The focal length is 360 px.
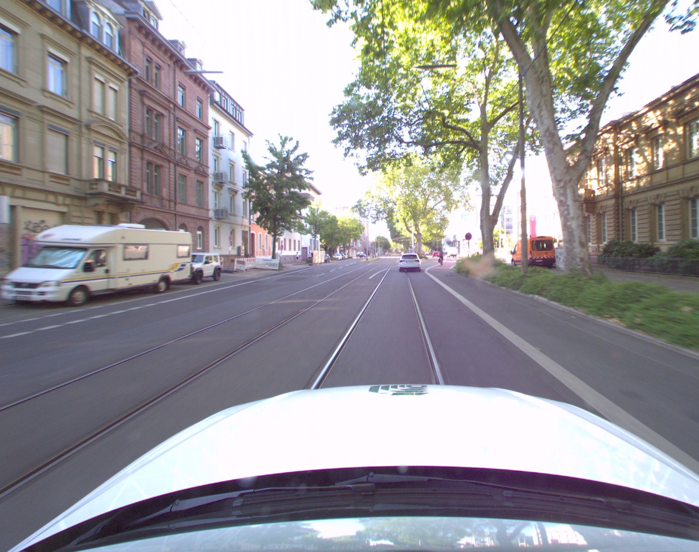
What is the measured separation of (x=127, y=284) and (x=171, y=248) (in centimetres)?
294

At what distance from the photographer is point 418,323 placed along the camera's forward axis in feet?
24.9

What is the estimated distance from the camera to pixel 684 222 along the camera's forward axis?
1746 centimetres

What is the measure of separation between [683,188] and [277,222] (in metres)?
33.1

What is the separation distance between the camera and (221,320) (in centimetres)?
880

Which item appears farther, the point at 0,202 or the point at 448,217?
the point at 448,217

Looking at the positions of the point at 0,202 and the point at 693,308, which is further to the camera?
the point at 0,202

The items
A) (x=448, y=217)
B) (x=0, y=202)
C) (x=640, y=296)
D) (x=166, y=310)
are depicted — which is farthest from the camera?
(x=448, y=217)

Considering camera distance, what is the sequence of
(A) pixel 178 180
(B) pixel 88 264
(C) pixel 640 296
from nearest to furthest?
(C) pixel 640 296 → (B) pixel 88 264 → (A) pixel 178 180

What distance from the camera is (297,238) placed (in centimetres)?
6361

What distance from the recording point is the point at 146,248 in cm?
1589

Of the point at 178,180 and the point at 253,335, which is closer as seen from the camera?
the point at 253,335

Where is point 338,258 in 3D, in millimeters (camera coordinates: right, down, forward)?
(-1766, -3849, 77203)

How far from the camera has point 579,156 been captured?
10171 mm

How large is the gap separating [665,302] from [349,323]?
5.99 m

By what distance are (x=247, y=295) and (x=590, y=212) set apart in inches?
1046

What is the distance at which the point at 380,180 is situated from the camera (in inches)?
2297

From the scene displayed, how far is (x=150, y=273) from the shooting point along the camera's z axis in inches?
642

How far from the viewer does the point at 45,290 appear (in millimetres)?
12475

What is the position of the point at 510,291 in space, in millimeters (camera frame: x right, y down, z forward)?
(6024, 578, 12678)

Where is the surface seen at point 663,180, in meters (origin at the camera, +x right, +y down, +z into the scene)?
(18.75, -5.55, 18.72)

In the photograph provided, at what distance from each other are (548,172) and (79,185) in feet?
74.6

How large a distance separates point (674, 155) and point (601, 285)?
17531 millimetres
